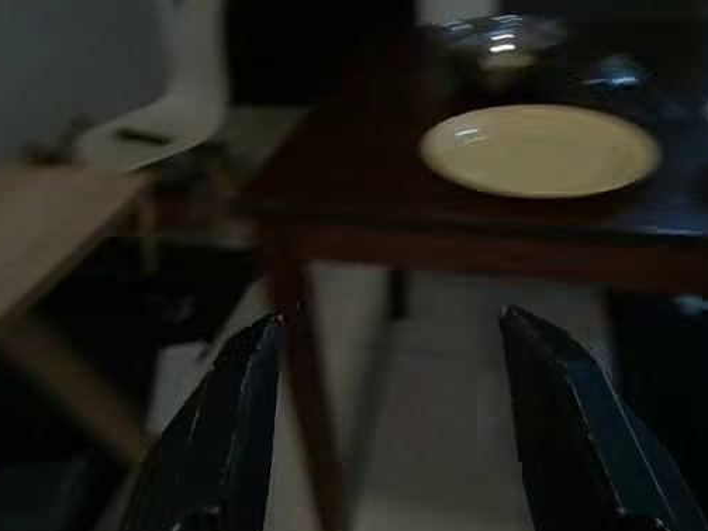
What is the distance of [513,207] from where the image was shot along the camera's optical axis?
476mm

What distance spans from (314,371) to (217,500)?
0.604 m

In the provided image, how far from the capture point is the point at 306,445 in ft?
2.408

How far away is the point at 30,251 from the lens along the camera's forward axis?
46.7 centimetres

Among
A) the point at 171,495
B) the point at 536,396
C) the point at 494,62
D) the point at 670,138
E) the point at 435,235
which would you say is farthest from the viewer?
the point at 494,62

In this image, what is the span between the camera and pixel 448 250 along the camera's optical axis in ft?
1.590

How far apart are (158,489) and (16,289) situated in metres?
0.418

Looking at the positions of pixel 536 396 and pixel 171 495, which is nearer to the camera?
pixel 171 495

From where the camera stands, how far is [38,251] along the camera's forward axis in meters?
0.464

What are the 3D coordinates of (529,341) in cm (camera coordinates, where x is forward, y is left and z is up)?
(9.9, -3.0, -1.3)

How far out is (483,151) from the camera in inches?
22.21

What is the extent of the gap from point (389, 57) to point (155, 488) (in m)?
0.869

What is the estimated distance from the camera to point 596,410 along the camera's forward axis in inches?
3.07

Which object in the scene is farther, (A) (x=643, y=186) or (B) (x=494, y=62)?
(B) (x=494, y=62)

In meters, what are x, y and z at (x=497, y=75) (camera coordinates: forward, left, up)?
(0.657, -0.165, 0.219)

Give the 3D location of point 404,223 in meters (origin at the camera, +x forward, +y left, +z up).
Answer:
(0.483, -0.043, 0.036)

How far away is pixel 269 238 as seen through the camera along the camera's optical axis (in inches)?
21.18

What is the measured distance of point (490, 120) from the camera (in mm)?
602

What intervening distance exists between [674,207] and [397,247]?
0.738 ft

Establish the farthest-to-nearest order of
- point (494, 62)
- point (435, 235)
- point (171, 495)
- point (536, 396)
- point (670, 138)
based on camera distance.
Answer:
point (494, 62), point (670, 138), point (435, 235), point (536, 396), point (171, 495)

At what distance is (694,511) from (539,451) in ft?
0.084

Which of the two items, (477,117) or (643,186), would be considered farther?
(477,117)
